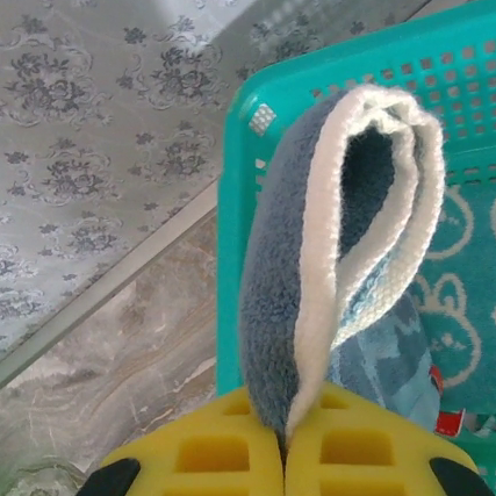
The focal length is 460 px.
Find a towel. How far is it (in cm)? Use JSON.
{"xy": [352, 194], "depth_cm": 9.7}
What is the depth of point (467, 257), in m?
0.27
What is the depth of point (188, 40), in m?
0.29
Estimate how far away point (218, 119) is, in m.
0.36
